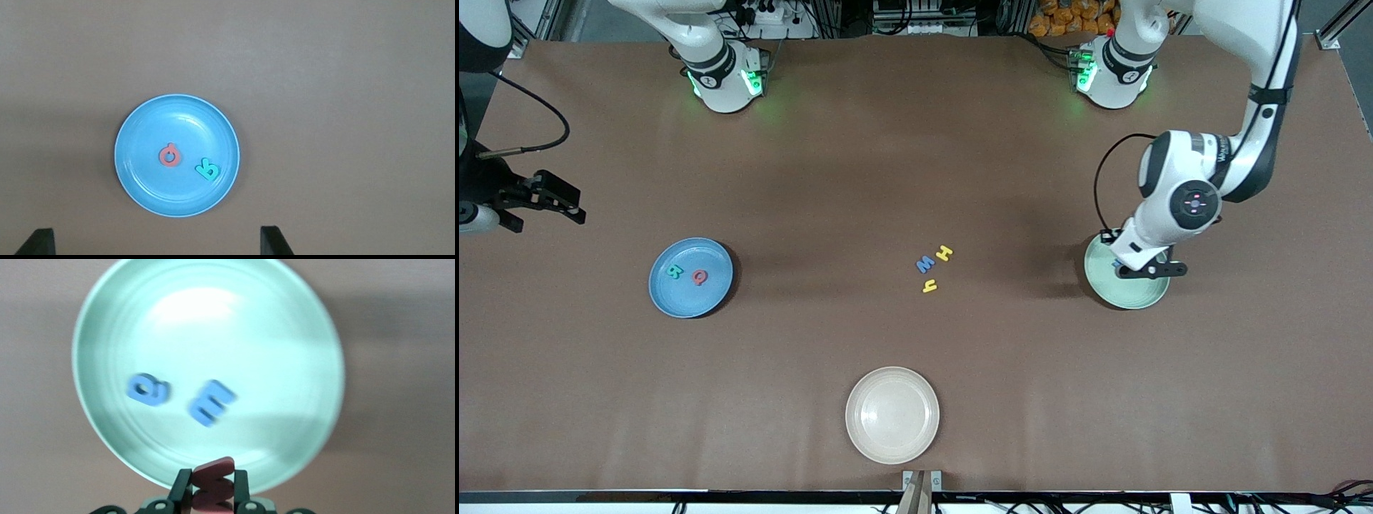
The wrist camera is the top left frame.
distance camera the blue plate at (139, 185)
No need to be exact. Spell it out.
Fifty-seven centimetres
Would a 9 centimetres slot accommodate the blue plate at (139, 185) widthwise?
No
